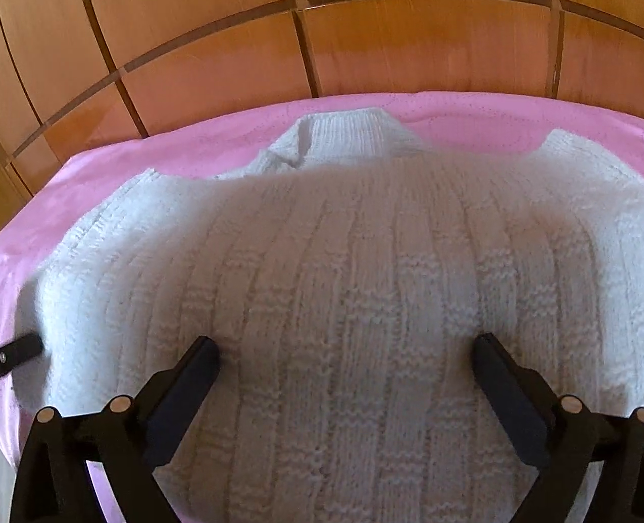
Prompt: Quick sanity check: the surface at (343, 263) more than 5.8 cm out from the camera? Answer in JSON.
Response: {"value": true}

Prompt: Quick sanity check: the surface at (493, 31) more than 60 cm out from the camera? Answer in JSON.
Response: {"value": false}

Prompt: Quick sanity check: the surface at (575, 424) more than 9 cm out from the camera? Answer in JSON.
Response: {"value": false}

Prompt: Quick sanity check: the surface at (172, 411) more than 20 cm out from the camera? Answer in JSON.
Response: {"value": false}

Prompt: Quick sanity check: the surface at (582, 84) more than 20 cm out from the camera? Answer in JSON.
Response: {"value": true}

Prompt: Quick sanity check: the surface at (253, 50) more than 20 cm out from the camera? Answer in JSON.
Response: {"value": true}

